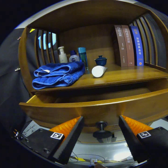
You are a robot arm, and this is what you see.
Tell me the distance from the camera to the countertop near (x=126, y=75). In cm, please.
About 20.4 cm

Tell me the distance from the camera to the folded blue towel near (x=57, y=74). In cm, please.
About 22.9 cm

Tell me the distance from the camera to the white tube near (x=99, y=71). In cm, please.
About 23.0 cm

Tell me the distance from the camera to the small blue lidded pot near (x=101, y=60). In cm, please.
About 38.3 cm

